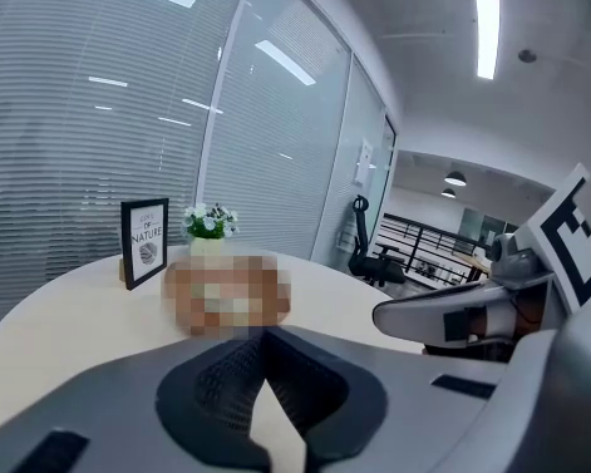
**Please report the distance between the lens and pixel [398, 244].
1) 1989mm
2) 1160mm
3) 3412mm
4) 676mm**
3

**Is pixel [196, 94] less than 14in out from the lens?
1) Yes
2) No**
2

